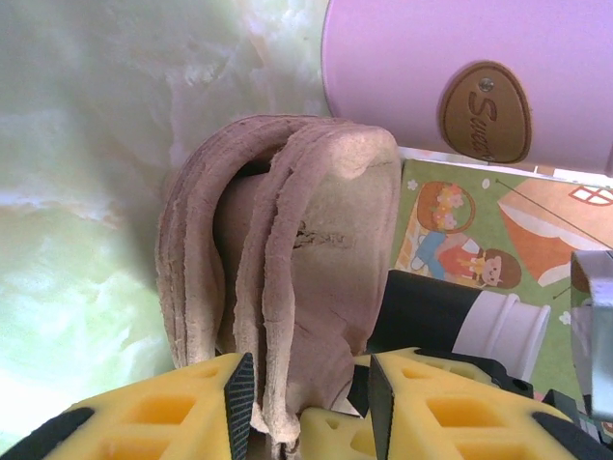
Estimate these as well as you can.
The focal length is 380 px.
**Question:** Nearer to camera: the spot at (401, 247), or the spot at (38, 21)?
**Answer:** the spot at (38, 21)

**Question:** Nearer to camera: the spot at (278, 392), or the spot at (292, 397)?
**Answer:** the spot at (278, 392)

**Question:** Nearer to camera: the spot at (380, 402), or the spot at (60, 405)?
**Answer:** the spot at (380, 402)

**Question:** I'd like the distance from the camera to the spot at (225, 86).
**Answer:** About 15.9 centimetres from the camera.

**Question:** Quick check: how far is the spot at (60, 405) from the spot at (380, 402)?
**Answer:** Close to 12.3 centimetres.

